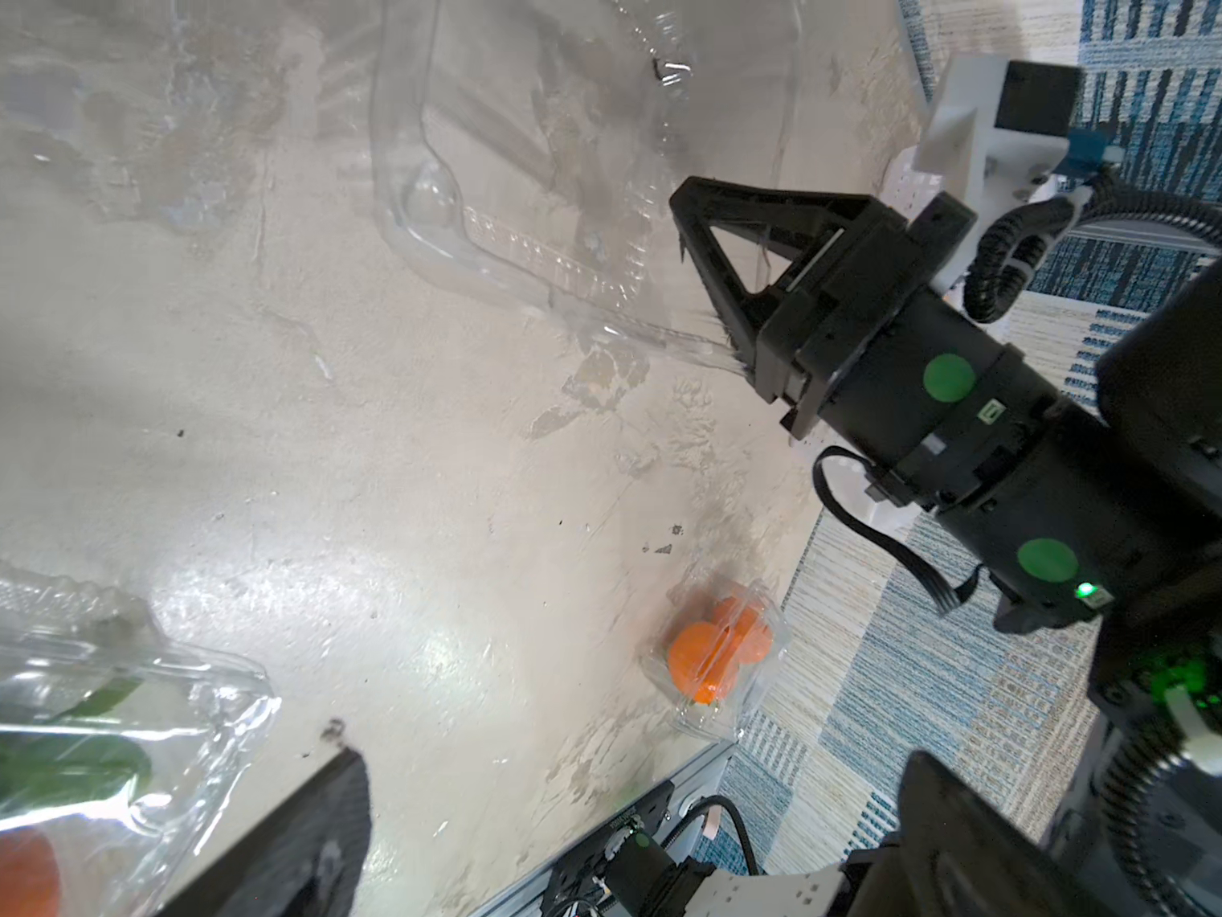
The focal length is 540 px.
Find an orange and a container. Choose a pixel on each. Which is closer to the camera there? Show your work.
Orange: pixel (702, 668), depth ≈ 46.9 cm
Container: pixel (547, 112), depth ≈ 22.1 cm
Depths: 22.1 < 46.9
Closer to the camera: container
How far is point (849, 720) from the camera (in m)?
0.745
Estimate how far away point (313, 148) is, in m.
0.169
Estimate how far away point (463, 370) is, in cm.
24.0
